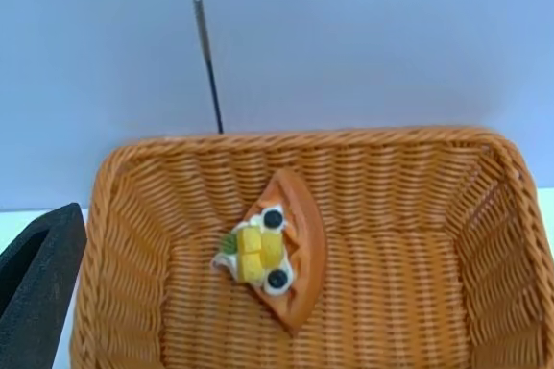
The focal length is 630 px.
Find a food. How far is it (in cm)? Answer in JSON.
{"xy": [272, 252], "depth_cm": 41.0}
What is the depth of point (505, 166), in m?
0.43
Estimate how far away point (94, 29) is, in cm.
36.5
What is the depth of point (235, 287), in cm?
47.6
